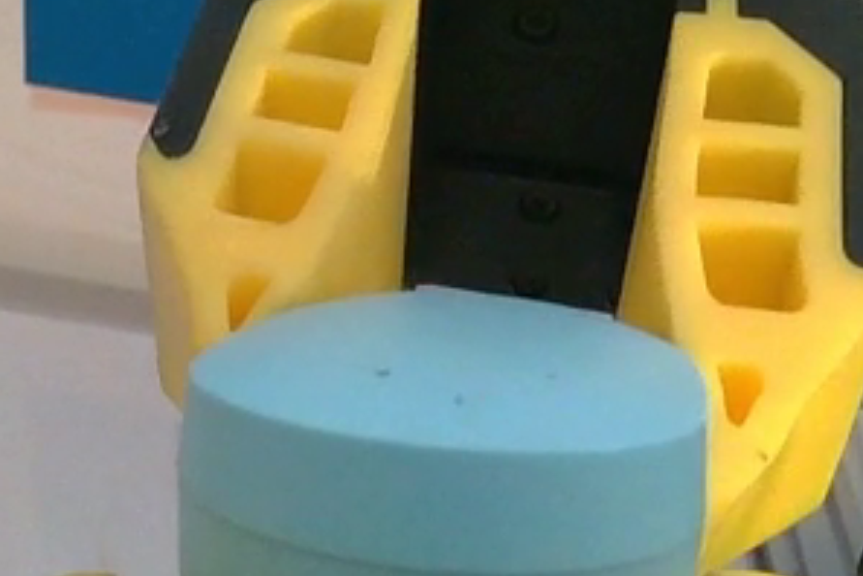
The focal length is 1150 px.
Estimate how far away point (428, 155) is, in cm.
17.8
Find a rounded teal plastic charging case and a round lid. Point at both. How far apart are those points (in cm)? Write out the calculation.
Rounded teal plastic charging case: at (440, 487), depth ~ 7.3 cm
Round lid: at (434, 429), depth ~ 7.5 cm
Difference in the image plane ~ 0.3 cm
Depth difference = 7.5 - 7.3 = 0.2 cm
Total distance = sqrt(difference in the image plane**2 + depth difference**2) = sqrt(0.3**2 + 0.2**2) = 0.4 cm
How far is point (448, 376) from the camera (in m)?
0.085
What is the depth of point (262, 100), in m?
0.134
